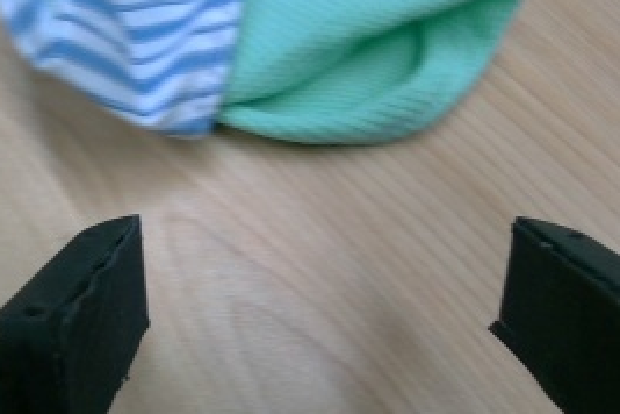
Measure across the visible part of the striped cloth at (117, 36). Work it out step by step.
Actual size ≈ 5.4 cm
Edges: (12, 36), (235, 36)
Size in pixels = 235 − 12 = 223 px
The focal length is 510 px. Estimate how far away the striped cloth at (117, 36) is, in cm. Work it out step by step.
Distance = focal length × actual size ÷ size in pixels = 510 × 5.4 ÷ 223 = 12.3 cm
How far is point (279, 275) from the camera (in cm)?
12.8
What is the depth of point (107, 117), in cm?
13.8
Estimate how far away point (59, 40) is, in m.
0.11
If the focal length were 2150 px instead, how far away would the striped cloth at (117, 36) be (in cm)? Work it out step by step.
Distance = focal length × actual size ÷ size in pixels = 2150 × 5.4 ÷ 223 = 52.1 cm
